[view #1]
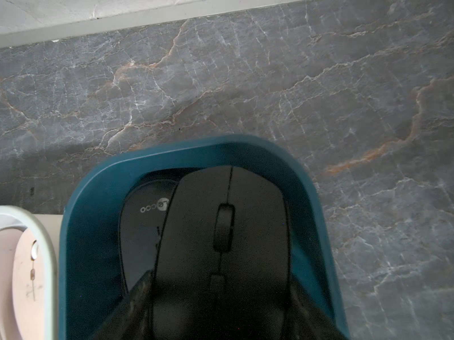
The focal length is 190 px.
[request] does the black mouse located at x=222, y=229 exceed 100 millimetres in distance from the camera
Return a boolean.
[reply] False
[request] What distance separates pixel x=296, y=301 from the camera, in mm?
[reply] About 67 millimetres.
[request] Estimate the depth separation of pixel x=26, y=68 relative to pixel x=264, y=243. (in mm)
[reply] About 144 millimetres.
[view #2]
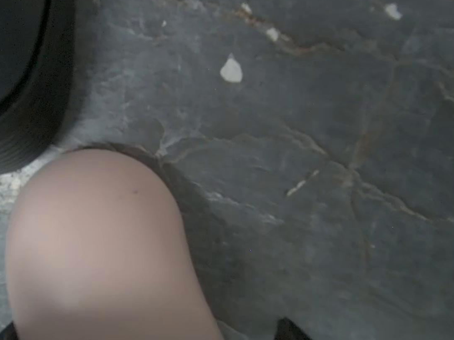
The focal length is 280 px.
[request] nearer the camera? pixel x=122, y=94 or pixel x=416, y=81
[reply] Pixel x=122, y=94.
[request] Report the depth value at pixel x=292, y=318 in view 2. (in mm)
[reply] About 124 millimetres.
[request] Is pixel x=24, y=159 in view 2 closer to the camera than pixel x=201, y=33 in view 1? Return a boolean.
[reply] True
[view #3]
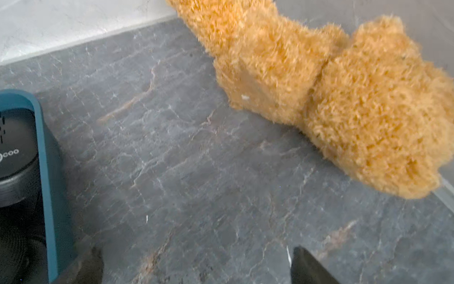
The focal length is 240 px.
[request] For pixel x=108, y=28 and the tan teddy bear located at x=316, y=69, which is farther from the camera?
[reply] Pixel x=108, y=28.
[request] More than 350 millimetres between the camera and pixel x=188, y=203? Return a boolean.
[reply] False
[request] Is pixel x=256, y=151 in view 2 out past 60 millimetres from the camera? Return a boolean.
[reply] True
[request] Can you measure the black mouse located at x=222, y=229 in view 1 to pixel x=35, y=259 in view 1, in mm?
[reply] About 189 millimetres.
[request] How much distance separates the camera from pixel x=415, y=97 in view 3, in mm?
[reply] About 182 millimetres.
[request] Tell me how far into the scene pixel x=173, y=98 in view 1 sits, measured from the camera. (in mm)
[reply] About 198 millimetres.
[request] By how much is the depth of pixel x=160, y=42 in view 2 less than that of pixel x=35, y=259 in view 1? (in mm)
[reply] 67 millimetres.
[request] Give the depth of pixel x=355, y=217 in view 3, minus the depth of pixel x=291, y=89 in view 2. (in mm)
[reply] 145 millimetres.
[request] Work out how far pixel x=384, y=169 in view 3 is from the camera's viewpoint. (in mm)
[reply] About 187 millimetres.
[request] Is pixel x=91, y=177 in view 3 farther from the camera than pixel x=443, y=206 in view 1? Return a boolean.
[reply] True
